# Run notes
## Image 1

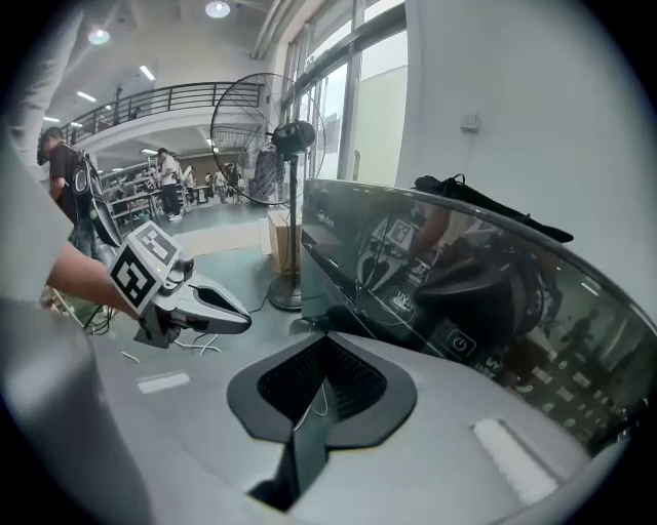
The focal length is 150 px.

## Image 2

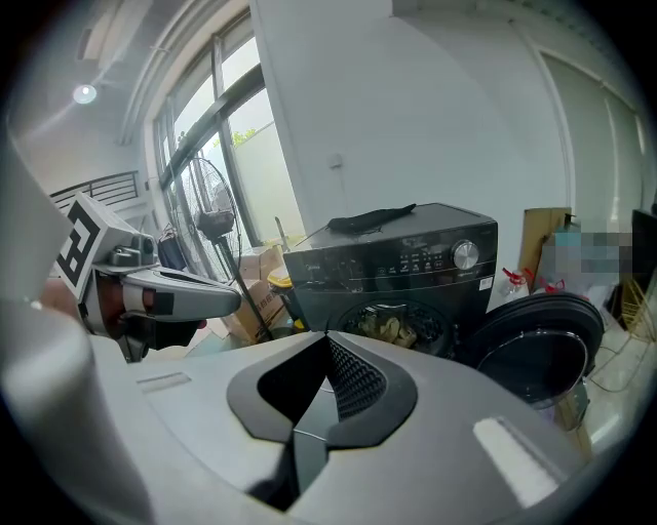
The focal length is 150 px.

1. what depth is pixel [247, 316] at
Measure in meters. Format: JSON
{"result_m": 1.16}
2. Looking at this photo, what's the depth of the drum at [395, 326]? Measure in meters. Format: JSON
{"result_m": 0.70}
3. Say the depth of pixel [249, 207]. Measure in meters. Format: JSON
{"result_m": 1.74}
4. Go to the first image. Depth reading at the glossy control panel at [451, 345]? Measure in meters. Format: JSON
{"result_m": 0.08}
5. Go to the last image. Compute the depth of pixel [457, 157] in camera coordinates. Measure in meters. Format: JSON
{"result_m": 0.68}
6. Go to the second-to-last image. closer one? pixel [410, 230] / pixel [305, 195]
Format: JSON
{"result": "pixel [410, 230]"}
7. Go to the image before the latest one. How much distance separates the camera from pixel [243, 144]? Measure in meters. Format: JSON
{"result_m": 3.24}
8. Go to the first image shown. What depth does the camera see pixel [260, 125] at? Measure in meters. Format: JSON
{"result_m": 3.13}
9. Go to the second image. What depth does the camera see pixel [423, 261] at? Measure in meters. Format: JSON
{"result_m": 0.32}
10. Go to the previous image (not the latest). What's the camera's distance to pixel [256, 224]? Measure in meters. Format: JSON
{"result_m": 2.44}
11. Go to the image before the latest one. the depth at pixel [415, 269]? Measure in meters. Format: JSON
{"result_m": 0.10}
